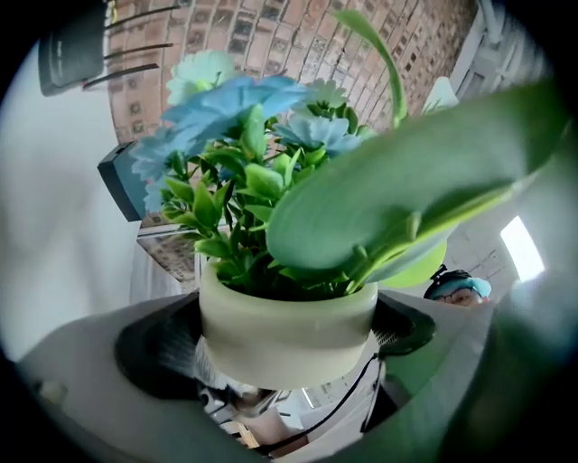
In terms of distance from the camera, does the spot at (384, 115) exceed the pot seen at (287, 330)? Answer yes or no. yes
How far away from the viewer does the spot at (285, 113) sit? Estimated at 42.2 cm.
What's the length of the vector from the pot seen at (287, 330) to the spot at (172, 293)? Around 132.3 cm.
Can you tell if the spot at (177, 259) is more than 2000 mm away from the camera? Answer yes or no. no
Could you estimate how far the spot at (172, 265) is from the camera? That's 88.4 cm.
